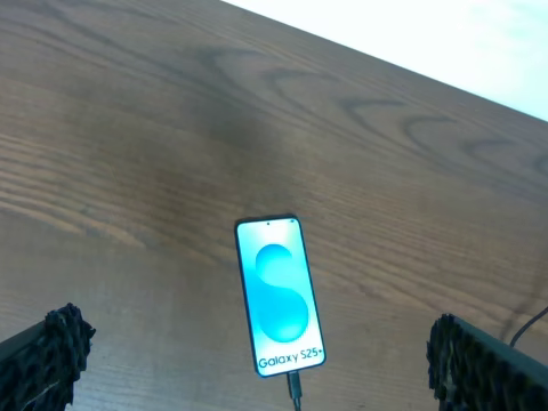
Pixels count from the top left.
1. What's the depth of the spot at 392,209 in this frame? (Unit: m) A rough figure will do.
0.48
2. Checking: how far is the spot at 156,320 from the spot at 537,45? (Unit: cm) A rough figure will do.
58
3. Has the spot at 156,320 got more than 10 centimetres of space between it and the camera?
Yep.
